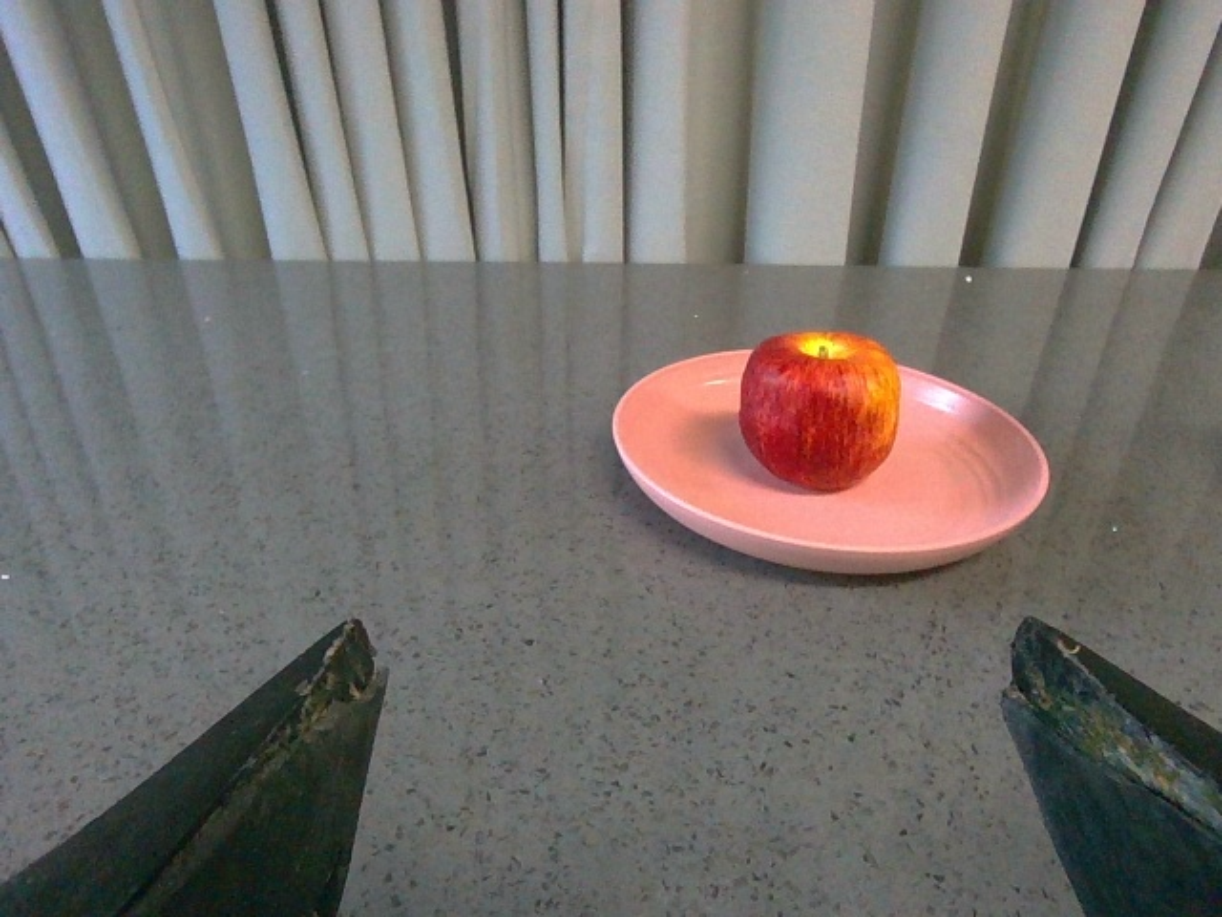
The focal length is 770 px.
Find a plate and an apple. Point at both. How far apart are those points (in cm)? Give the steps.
Plate: pixel (953, 514), depth ≈ 33.1 cm
Apple: pixel (818, 405), depth ≈ 31.4 cm
Gap across the image ≈ 7.9 cm
Depth gap = 33.1 - 31.4 = 1.7 cm
Distance = √(gap across the image² + depth gap²) = √(7.9² + 1.7²) = 8.1 cm
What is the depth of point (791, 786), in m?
0.217
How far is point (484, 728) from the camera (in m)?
0.235
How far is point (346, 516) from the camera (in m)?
0.340
